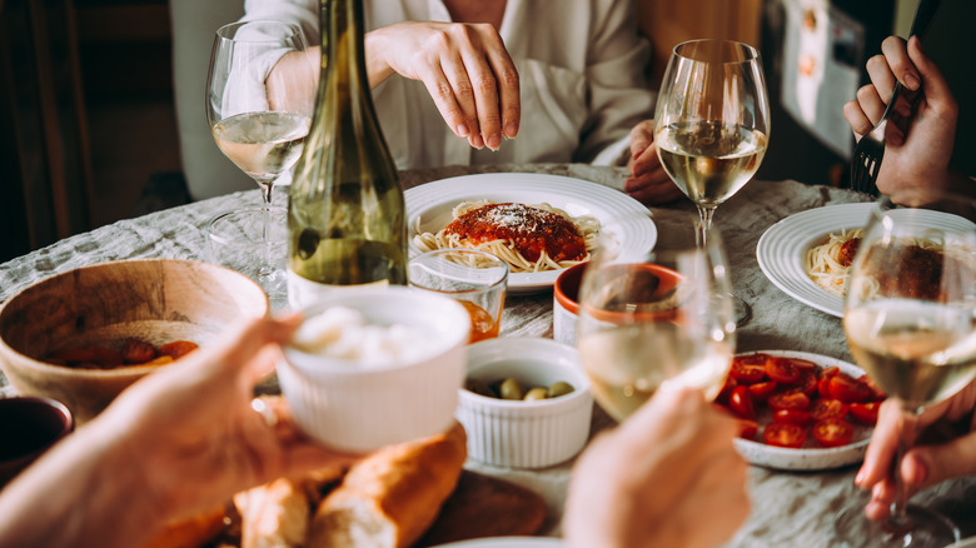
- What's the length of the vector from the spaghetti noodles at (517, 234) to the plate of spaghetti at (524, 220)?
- 1.8 cm or so.
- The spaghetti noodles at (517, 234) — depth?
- The camera is 128.6 cm from the spaghetti noodles at (517, 234).
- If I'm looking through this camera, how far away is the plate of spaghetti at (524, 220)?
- Roughly 129.5 cm from the viewpoint.
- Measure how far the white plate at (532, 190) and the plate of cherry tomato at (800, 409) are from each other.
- Roughly 48.9 cm.
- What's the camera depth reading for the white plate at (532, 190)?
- Roughly 140.8 cm from the viewpoint.
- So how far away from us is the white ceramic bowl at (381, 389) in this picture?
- Around 78.6 cm.
